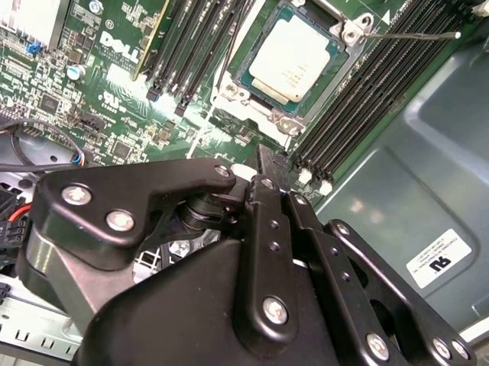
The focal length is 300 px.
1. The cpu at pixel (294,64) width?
4.2cm
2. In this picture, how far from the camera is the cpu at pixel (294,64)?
19.7cm
